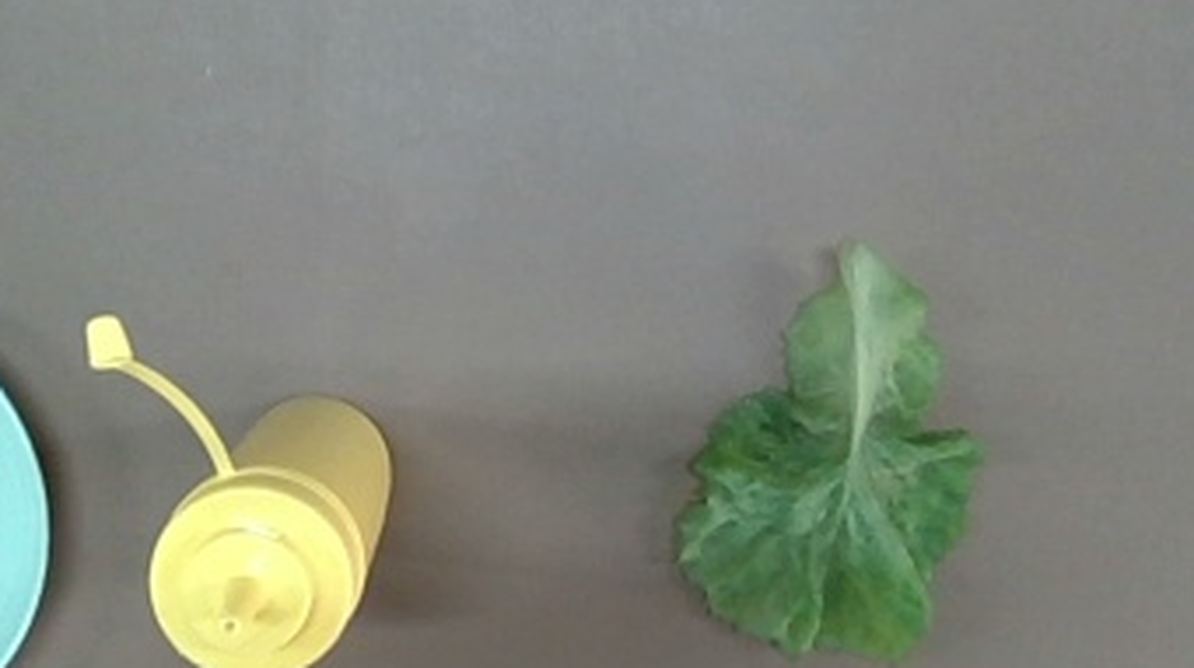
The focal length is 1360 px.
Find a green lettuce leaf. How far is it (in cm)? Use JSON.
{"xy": [824, 519], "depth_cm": 55.1}
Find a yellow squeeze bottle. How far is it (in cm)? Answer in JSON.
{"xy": [264, 561], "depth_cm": 39.4}
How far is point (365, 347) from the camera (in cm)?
55.7
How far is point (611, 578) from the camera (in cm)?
57.1
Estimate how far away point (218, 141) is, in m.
0.55
